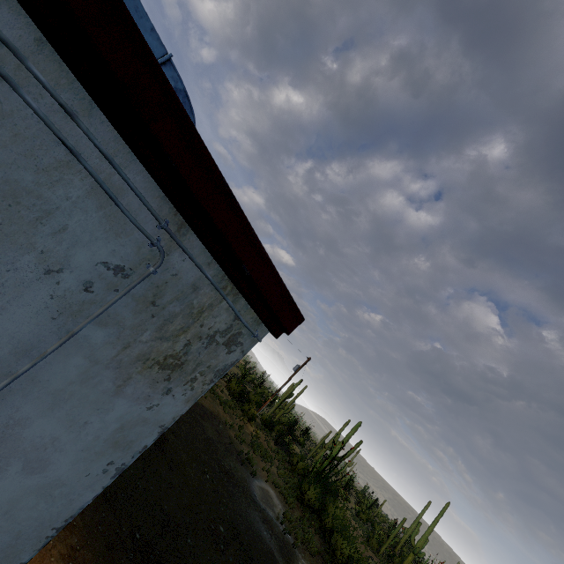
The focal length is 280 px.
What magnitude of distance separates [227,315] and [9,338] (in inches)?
39.7

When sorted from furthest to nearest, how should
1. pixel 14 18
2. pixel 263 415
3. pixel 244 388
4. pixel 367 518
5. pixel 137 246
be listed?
pixel 367 518, pixel 263 415, pixel 244 388, pixel 137 246, pixel 14 18

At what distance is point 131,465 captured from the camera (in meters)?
7.07

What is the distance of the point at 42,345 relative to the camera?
49.3 inches

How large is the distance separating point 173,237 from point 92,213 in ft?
1.10

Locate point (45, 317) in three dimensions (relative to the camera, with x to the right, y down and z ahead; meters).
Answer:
(-1.02, 0.15, 1.21)

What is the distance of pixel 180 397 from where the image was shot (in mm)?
1843

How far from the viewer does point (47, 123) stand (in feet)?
3.18

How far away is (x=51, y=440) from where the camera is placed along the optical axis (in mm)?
1445

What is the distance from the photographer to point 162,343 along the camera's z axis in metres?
1.60

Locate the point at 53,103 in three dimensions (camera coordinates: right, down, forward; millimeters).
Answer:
(-790, -616, 974)

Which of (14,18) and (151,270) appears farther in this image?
(151,270)

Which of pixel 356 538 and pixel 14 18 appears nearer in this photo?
pixel 14 18

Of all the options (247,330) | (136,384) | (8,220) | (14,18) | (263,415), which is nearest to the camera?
(14,18)

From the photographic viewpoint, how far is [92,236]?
3.93ft

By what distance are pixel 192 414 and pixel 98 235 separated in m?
15.2

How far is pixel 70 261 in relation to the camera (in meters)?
1.18

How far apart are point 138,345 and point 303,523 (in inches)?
790

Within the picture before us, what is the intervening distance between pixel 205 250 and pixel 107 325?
23.7 inches

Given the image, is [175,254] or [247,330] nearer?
[175,254]

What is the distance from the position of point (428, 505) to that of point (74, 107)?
233 feet

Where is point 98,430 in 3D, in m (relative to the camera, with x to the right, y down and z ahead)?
(-1.03, 0.83, 1.58)

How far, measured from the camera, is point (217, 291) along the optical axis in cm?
168
